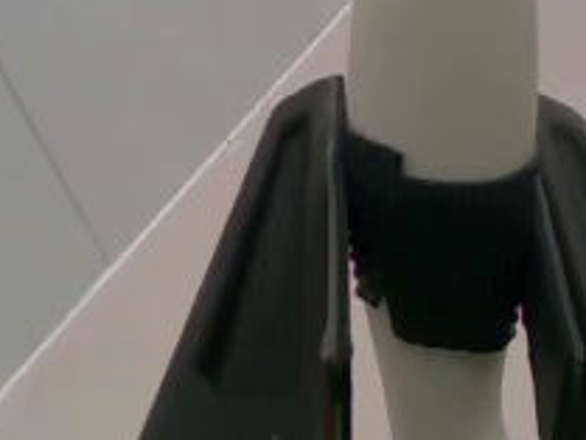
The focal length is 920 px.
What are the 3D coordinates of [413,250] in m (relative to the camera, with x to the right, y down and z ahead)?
(0.014, 0.003, 0.100)

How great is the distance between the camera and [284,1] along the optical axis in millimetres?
922

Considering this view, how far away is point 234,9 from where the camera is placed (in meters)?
0.86

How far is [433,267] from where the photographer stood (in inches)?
3.97

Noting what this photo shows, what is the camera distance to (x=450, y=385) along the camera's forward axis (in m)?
0.12

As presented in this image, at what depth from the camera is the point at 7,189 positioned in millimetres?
661

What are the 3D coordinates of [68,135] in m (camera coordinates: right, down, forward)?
(-0.166, -0.064, 0.702)

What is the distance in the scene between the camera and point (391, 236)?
0.329ft

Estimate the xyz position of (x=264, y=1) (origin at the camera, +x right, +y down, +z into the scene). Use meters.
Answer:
(-0.024, -0.216, 0.894)

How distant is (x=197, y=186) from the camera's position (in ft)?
2.75

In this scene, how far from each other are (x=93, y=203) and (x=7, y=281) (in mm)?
96

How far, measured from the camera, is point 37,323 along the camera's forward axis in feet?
2.28

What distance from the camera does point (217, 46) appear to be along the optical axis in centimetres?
84.2
